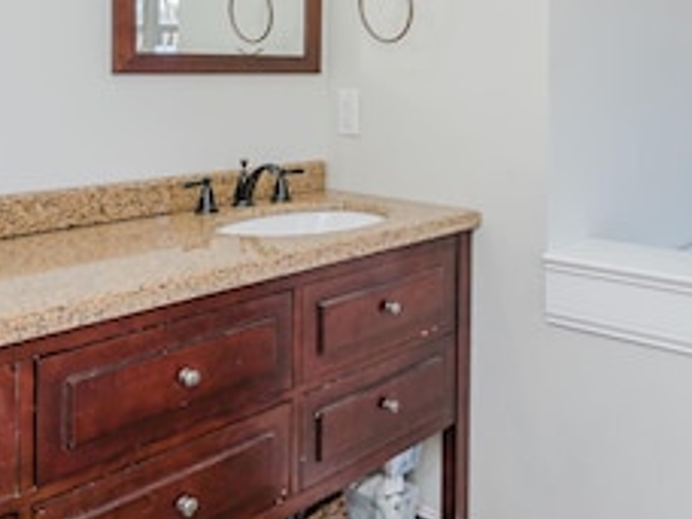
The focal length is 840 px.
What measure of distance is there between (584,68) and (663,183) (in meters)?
0.58

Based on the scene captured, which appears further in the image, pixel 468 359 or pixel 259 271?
pixel 468 359

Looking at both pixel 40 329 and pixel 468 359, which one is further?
pixel 468 359

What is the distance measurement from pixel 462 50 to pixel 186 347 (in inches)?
37.2

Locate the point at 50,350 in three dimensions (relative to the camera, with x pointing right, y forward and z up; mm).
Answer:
(-395, 1338, -115)

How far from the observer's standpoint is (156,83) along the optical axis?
6.60ft

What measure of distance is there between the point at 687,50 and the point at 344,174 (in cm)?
109

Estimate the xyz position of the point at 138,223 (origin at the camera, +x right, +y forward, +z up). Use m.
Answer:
(-0.42, 1.97, 0.09)

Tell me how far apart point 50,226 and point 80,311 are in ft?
1.94

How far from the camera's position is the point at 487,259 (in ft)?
6.60

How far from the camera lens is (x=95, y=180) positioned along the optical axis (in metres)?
1.96

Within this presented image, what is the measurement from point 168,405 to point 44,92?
76 centimetres

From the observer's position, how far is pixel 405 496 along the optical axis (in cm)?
214

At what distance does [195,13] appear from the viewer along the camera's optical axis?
205 cm

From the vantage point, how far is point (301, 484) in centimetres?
172

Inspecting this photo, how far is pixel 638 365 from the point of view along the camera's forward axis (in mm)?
1758

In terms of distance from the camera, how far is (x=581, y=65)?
190 cm

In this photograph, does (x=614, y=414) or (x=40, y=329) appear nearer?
(x=40, y=329)

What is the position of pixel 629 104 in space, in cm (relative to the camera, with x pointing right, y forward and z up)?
(75, 210, 41)

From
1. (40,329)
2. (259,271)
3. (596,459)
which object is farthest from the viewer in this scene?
(596,459)

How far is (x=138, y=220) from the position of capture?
6.54 ft

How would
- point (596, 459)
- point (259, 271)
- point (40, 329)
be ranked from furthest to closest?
point (596, 459) > point (259, 271) > point (40, 329)

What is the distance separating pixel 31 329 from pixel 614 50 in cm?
144
